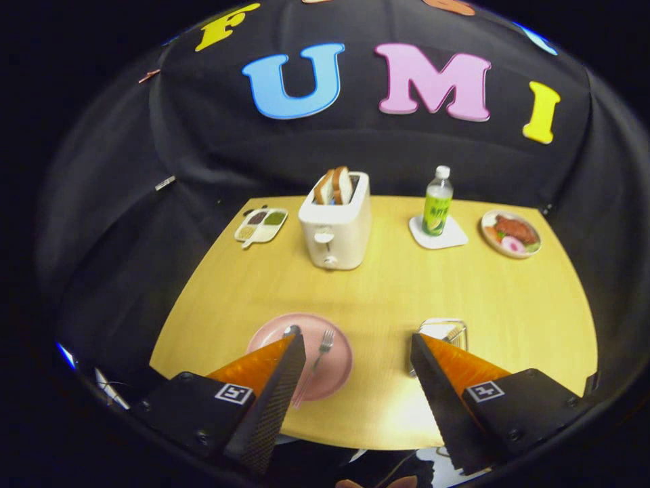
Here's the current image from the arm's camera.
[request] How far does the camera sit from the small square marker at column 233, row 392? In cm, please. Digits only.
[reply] 6.6
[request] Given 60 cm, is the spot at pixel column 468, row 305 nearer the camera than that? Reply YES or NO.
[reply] YES
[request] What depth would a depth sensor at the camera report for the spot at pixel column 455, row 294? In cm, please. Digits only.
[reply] 39.7
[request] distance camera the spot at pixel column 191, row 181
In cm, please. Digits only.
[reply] 85.8
